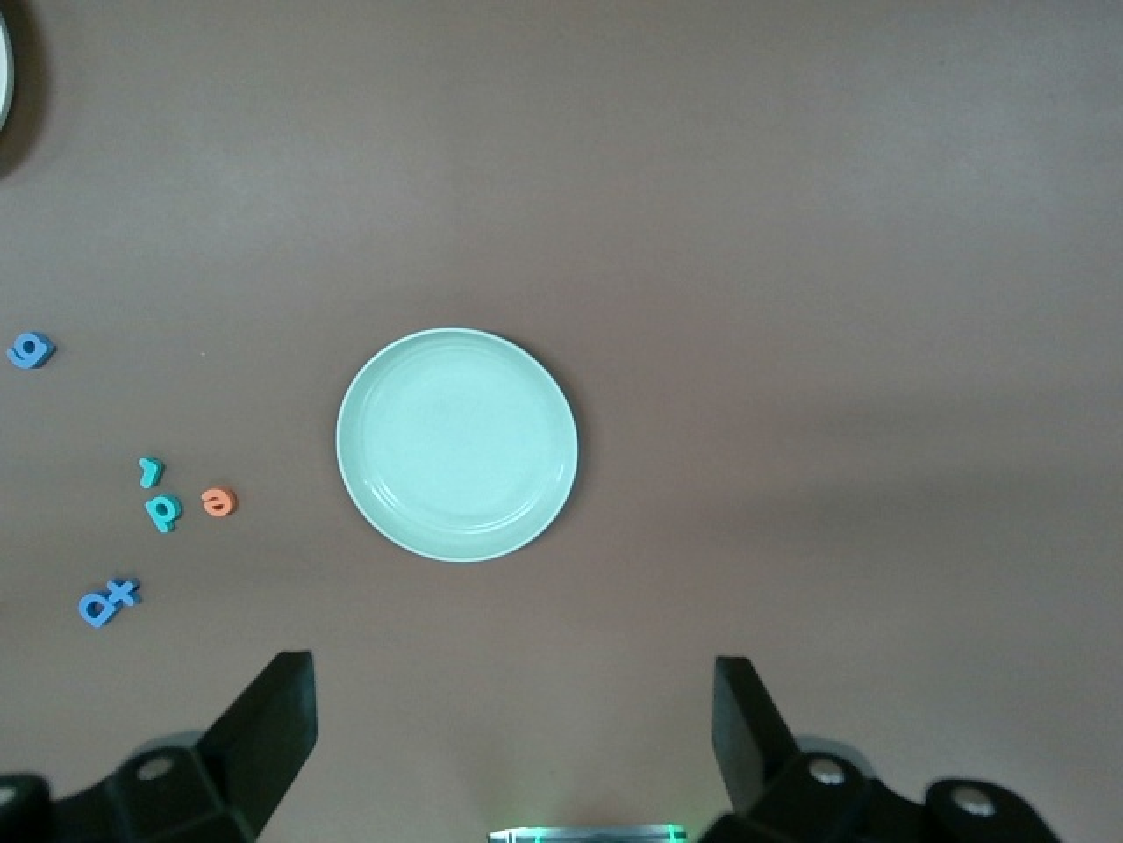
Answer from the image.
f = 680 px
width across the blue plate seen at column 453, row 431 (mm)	198
